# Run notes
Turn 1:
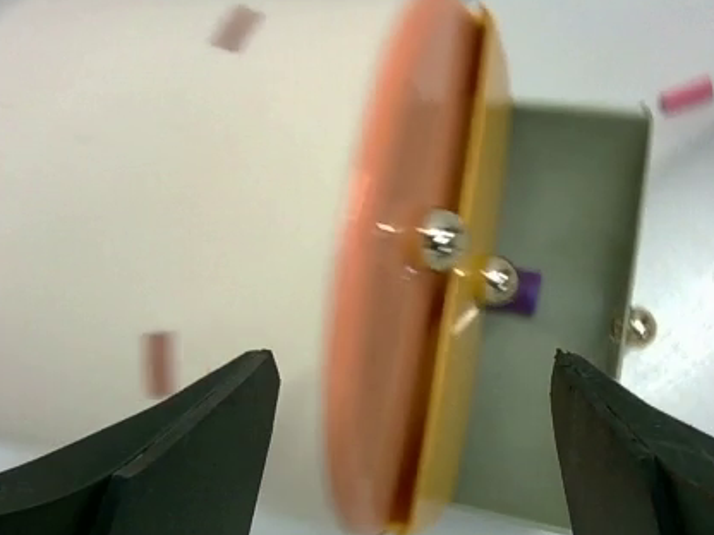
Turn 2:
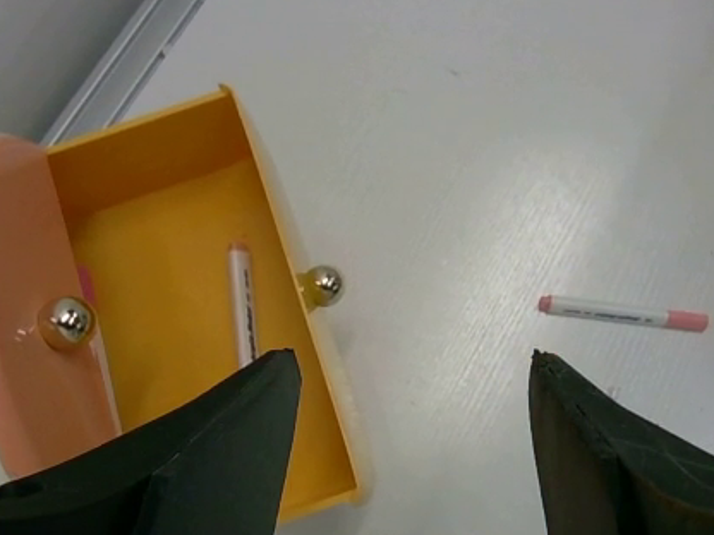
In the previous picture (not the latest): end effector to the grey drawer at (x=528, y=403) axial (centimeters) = 11
